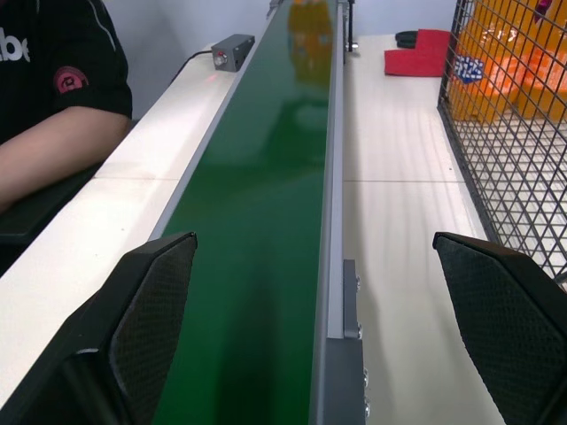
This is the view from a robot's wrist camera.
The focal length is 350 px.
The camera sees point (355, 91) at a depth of forty-two centimetres.
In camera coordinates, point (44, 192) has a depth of forty-four centimetres.
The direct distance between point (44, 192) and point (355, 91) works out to forty-one centimetres.
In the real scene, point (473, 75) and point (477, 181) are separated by eleven centimetres, point to point.
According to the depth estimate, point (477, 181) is twenty-eight centimetres from the camera.
